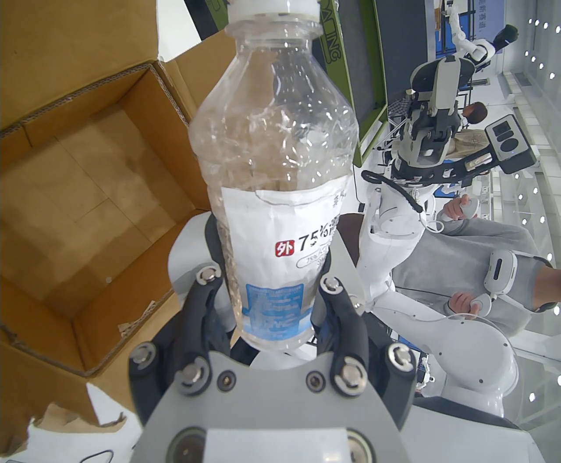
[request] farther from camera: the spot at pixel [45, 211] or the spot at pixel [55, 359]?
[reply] That would be the spot at pixel [45, 211].
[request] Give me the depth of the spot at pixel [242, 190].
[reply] 2.8 inches or so.
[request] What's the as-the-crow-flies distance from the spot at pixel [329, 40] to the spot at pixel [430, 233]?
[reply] Straight line: 31.4 inches.
